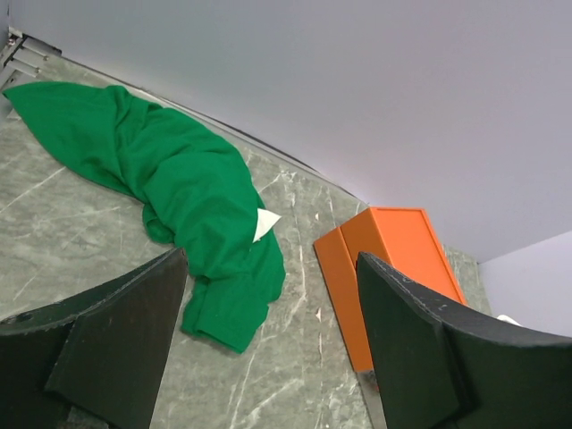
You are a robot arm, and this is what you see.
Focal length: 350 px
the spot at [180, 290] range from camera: 5.7in
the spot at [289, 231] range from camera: 24.8in
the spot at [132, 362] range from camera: 3.9in
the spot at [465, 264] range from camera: 38.0in
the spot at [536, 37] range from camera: 19.3in
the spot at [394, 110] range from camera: 24.1in
